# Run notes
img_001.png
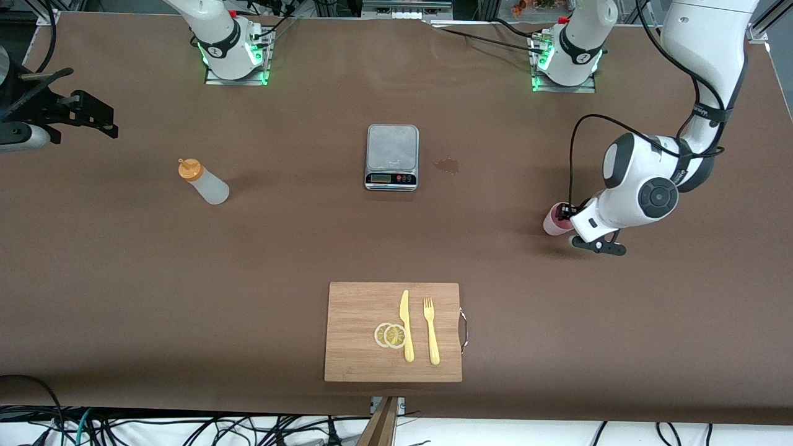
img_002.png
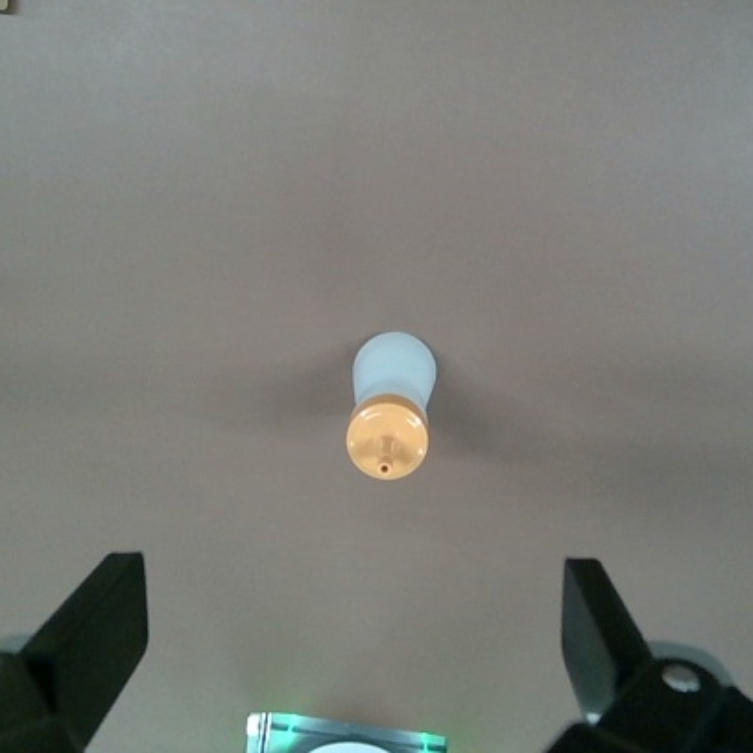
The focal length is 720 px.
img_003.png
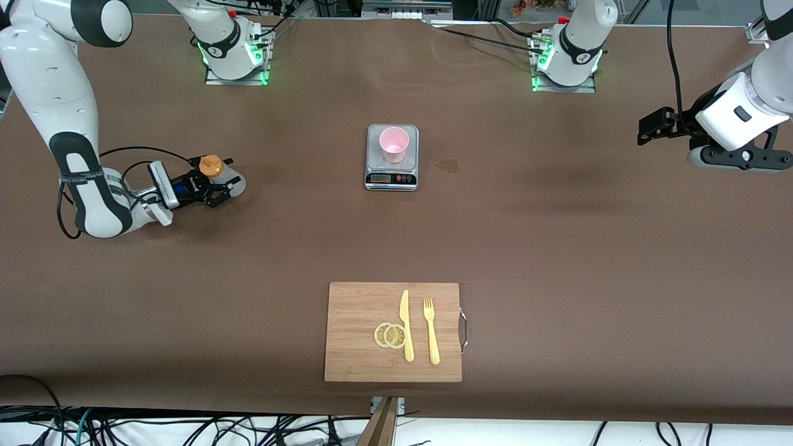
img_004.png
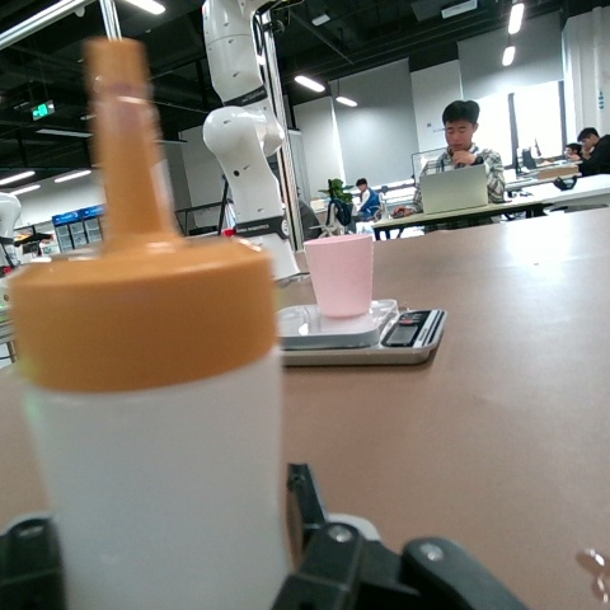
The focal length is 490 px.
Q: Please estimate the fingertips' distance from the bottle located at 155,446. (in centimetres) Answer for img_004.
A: 7.6
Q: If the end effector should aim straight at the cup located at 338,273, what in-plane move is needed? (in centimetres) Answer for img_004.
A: right: 12.2, then up: 5.4
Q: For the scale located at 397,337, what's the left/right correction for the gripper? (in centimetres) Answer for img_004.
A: right: 17.4
